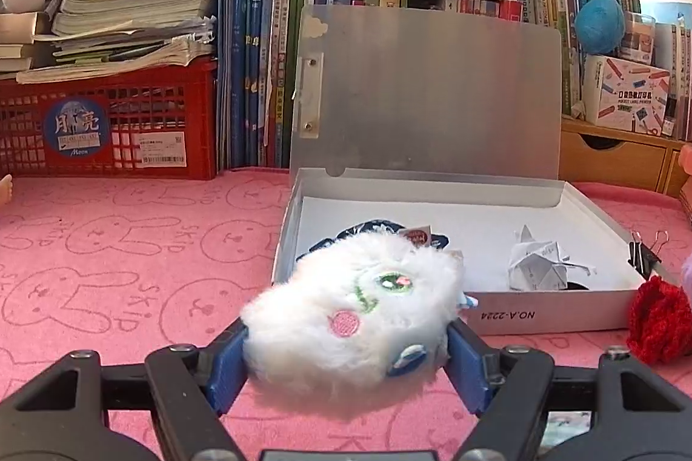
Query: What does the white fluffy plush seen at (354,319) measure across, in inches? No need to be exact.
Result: Best guess: 2 in.
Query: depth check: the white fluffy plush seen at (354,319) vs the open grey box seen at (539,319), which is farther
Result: The open grey box is the more distant one.
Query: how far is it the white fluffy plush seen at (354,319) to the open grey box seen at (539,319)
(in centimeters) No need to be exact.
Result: About 19 cm apart.
